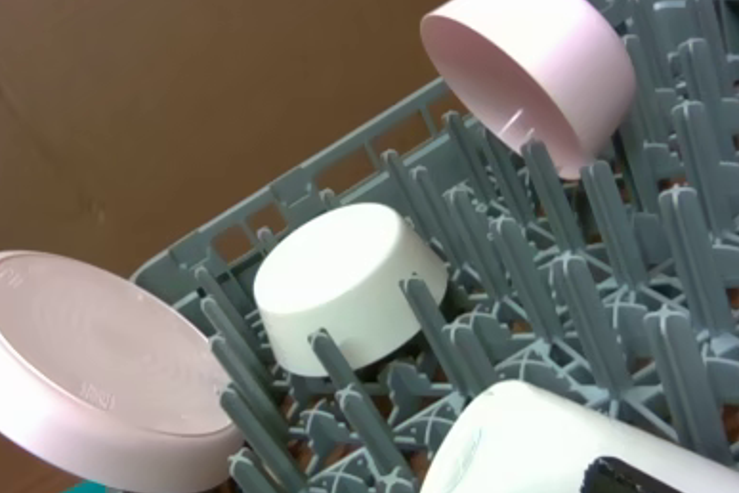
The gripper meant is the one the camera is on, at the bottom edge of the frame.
[request] sideways + vertical offset from gripper axis to the small white cup seen at 524,46
A: left by 10.7 centimeters; down by 4.4 centimeters B: right by 10.7 centimeters; up by 4.4 centimeters C: right by 10.7 centimeters; down by 4.4 centimeters D: left by 10.7 centimeters; up by 4.4 centimeters
[reply] B
[request] Gripper aimed at the white bowl seen at 329,276, within 4 centimeters?
A: No B: Yes
[reply] A
[request] Estimate how much forward motion is left before the fingertips draw level with the white bowl seen at 329,276.
A: 13.8 centimeters B: 24.0 centimeters C: 72.3 centimeters D: 41.7 centimeters
[reply] B
[request] Robot, how far forward along the gripper's axis is the small white cup seen at 524,46 from your fingertips?
A: 15.1 centimeters B: 22.3 centimeters
[reply] B
